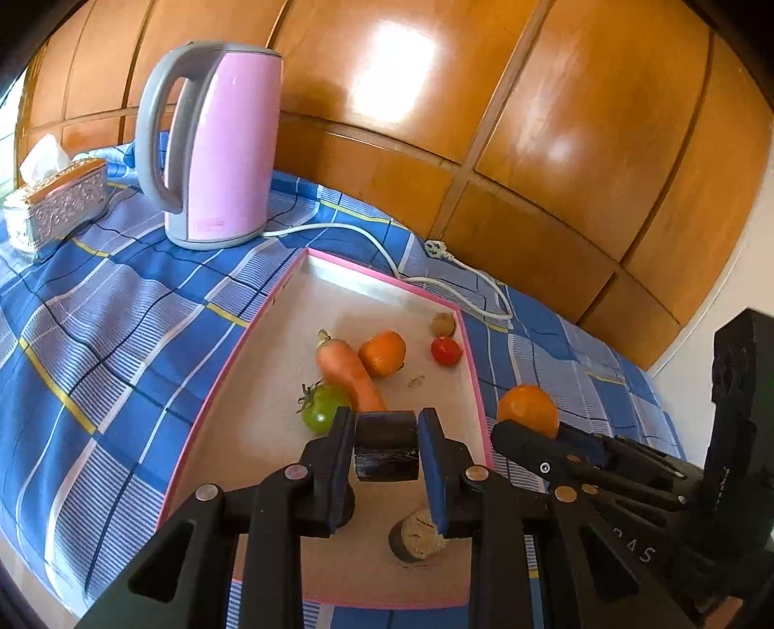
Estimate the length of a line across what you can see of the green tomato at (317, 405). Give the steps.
True span ≈ 3.1 cm
Endpoints: (303, 421), (336, 385)
Span in the image = √((336 − 303)² + (421 − 385)²) = 49 px
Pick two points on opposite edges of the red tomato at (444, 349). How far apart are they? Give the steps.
True span ≈ 3.2 cm
Endpoints: (434, 339), (457, 362)
Span in the image = √((457 − 434)² + (362 − 339)²) = 33 px
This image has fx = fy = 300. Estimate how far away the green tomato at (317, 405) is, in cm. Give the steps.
Distance = focal length × true span ÷ span in the image = 300 × 3.1 ÷ 49 = 19.0 cm
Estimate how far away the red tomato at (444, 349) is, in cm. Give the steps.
Distance = focal length × true span ÷ span in the image = 300 × 3.2 ÷ 33 = 29.1 cm
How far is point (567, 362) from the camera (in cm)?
39.8
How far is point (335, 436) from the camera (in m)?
0.097
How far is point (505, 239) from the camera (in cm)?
47.8
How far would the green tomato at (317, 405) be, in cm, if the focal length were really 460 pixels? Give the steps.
Distance = focal length × true span ÷ span in the image = 460 × 3.1 ÷ 49 = 29.1 cm
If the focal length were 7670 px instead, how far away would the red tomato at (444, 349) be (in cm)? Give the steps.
Distance = focal length × true span ÷ span in the image = 7670 × 3.2 ÷ 33 = 743.8 cm
